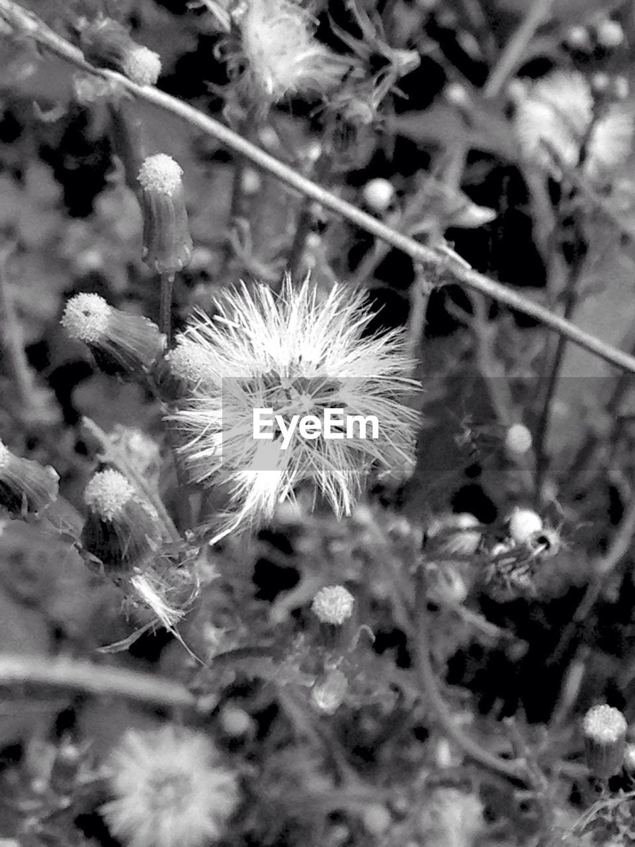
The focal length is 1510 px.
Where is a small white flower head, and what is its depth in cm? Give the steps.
Pixel: (292, 384)
Edge pixels: (190, 476), (399, 331)
Size in pixels = sqrt((399 - 190)^2 + (476 - 331)^2) = 254 px
Actual size: about 2.2 cm
Depth = focal length * actual size / size in pixels = 1510 * 2.2 / 254 = 13.1 cm
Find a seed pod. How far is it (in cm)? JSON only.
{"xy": [164, 215], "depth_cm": 12.4}
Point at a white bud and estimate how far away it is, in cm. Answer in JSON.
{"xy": [108, 493], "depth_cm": 11.7}
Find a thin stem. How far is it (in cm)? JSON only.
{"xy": [166, 306], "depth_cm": 12.7}
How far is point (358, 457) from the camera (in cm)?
13.1
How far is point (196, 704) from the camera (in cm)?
15.9
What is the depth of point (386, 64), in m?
0.138
